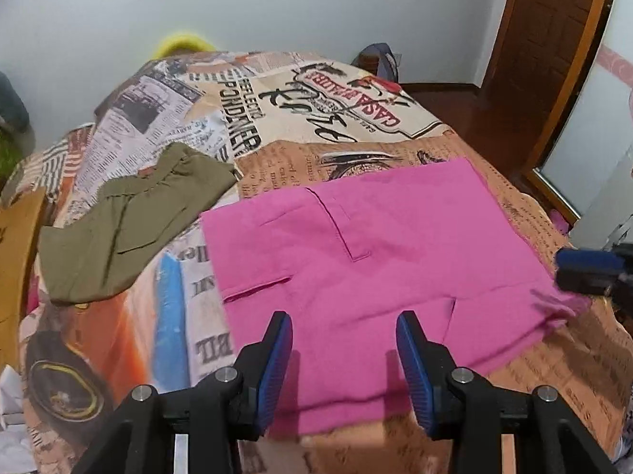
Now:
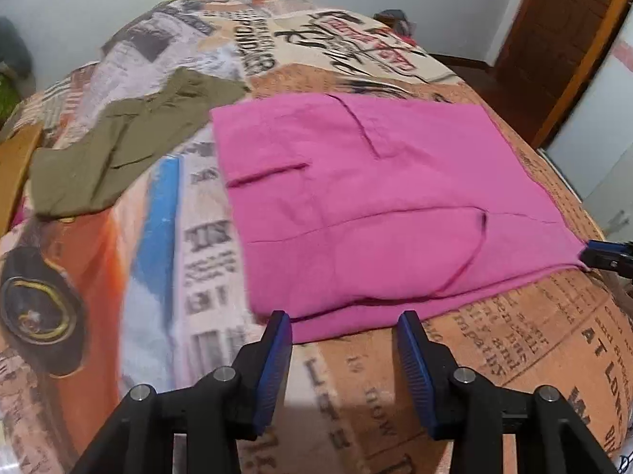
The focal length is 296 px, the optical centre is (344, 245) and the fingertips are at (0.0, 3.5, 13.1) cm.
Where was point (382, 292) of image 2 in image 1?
[361, 394]
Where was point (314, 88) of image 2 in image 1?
[297, 172]
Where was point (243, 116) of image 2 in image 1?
[232, 224]
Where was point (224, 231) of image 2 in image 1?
[226, 344]
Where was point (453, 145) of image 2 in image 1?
[434, 220]
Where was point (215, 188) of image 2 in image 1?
[215, 299]
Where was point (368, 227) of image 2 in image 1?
[346, 336]
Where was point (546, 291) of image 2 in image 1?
[516, 373]
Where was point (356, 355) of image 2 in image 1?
[342, 448]
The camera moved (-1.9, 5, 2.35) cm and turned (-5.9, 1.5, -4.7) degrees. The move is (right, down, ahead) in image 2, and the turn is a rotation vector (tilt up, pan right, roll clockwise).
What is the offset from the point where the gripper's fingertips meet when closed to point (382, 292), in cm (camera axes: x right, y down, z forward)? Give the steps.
Match in image 1: (361, 394)
Lens distortion: too large to triangulate
Depth by eye ≈ 12.8 cm
Right of the camera = (x - centre x) × depth / focal length = (382 - 344) × 12.8 / 296 = 1.6 cm
Down from the camera = (y - centre y) × depth / focal length = (292 - 245) × 12.8 / 296 = 2.0 cm
From the fingertips = (right, down, depth) - fingertips = (1.6, 2.0, 12.8) - (0.0, 3.5, 13.1) = (1.6, -1.5, -0.3) cm
Would the fingertips close on that exact spot? maybe
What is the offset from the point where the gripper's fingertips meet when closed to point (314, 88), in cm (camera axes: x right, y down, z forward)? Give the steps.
Match in image 1: (297, 172)
Lens distortion: too large to triangulate
Depth by eye ≈ 28.4 cm
Right of the camera ≈ -3.3 cm
Down from the camera ≈ -16.8 cm
From the fingertips = (right, down, depth) - fingertips = (-3.3, -16.8, 28.4) - (0.0, 3.5, 13.1) = (-3.3, -20.3, 15.3) cm
Would the fingertips close on that exact spot? no
